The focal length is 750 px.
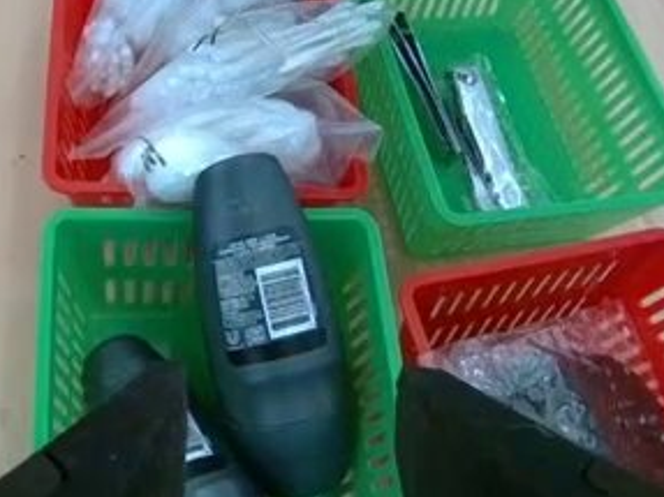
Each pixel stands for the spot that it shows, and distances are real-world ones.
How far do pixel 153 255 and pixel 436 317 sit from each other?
4.05 inches

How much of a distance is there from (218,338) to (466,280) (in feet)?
0.290

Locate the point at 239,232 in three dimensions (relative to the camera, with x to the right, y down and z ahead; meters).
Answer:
(-0.029, -0.005, 0.229)

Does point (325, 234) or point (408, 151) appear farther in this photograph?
point (408, 151)

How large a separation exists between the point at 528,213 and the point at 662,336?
71 millimetres

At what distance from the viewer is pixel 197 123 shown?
24.7 centimetres

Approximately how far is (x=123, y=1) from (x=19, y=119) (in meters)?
0.080

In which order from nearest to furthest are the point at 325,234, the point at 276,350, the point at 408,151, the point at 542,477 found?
the point at 542,477 → the point at 276,350 → the point at 325,234 → the point at 408,151

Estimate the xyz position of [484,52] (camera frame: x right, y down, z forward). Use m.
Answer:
(0.074, -0.098, 0.390)

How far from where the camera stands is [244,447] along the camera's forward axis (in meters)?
0.240

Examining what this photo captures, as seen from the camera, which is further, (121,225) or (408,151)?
(408,151)

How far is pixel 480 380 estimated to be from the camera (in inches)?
9.89

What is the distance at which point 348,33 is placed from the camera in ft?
0.926

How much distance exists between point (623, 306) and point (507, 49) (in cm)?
15.0

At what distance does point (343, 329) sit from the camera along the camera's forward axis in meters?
0.267

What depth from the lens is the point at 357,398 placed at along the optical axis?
25.6 centimetres

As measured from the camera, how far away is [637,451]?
0.901ft

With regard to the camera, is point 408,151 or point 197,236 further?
point 408,151

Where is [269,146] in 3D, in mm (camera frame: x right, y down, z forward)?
(-22, -35, 255)

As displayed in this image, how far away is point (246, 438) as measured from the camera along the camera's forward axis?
0.237 metres

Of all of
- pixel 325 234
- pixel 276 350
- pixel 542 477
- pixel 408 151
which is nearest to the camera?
pixel 542 477

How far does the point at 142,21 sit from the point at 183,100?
4.4 cm

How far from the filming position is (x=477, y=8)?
39.1 centimetres
